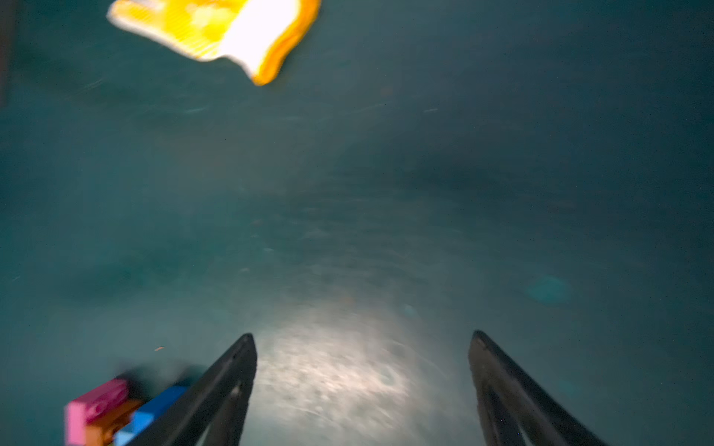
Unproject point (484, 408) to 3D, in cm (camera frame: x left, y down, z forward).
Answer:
(-4.4, 6.0, 8.4)

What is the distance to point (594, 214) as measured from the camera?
0.484 feet

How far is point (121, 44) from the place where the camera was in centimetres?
25.4

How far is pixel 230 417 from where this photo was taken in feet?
0.256

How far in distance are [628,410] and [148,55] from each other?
0.446 m

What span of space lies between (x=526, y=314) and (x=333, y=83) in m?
0.199

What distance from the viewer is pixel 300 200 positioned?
0.643 ft

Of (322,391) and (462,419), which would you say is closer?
(462,419)

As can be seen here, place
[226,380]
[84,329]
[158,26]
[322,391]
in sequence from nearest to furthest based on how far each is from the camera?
1. [226,380]
2. [322,391]
3. [158,26]
4. [84,329]

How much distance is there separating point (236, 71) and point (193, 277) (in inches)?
6.74

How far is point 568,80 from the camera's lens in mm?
153

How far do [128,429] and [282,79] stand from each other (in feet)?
0.930

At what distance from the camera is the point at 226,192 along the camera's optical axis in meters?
0.214

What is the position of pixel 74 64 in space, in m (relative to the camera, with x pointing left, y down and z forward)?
(0.306, -0.156, 0.273)

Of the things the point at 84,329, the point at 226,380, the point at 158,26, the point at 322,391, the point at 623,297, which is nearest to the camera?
the point at 226,380

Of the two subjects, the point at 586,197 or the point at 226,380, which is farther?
the point at 586,197

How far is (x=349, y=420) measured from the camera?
0.591 feet

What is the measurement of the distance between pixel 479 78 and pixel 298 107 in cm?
13.2

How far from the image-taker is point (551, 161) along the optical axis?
0.154 meters

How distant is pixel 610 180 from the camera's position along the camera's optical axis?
146 mm

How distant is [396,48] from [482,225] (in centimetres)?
13.1

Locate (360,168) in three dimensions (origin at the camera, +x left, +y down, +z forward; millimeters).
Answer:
(-4, -34, 184)

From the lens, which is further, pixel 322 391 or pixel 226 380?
pixel 322 391
